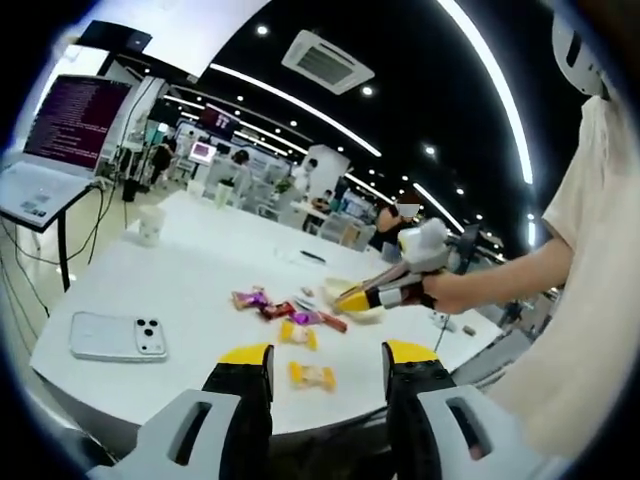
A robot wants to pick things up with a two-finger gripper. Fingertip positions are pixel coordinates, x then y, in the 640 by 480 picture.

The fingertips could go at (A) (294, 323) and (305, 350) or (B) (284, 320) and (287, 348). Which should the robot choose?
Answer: B

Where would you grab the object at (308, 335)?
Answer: [[282, 319], [307, 349]]

